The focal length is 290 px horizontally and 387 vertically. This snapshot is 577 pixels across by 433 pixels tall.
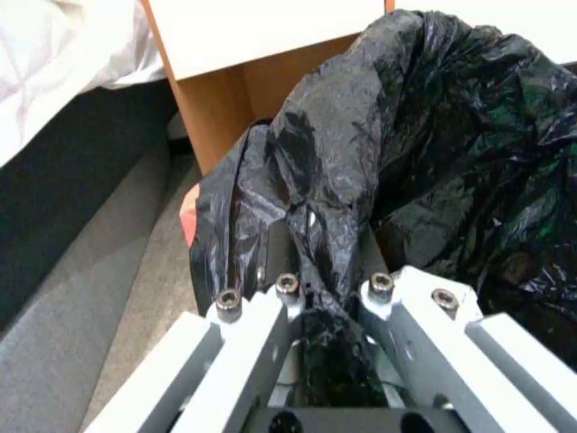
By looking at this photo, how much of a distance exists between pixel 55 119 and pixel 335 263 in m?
0.453

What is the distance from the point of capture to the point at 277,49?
470 mm

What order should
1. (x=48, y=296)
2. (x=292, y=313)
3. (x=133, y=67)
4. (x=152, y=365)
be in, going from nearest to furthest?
1. (x=152, y=365)
2. (x=292, y=313)
3. (x=48, y=296)
4. (x=133, y=67)

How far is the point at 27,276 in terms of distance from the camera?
1.239ft

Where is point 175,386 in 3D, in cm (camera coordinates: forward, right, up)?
(6.9, -2.6, -3.0)

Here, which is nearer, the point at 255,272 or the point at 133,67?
the point at 255,272

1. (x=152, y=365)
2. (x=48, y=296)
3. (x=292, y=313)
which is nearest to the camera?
(x=152, y=365)

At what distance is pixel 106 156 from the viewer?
49.7 centimetres

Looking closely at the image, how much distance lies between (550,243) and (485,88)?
85mm

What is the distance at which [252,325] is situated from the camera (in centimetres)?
8.1

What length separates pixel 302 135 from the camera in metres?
0.125

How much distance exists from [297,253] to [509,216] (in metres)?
0.166

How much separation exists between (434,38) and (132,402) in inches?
7.14

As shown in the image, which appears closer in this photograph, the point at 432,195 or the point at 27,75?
the point at 432,195

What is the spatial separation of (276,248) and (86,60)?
0.403 metres

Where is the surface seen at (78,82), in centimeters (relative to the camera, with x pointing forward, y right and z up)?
(37.9, -27.2, 13.1)

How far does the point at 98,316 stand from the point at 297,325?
55.2 cm

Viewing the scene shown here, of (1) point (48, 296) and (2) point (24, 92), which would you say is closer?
(2) point (24, 92)

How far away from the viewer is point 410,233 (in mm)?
202

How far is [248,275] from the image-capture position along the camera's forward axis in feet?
0.409

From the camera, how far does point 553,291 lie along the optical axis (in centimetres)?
18.3

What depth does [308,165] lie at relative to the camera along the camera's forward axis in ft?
0.399

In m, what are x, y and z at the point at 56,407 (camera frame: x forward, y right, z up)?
(0.417, -0.332, -0.206)
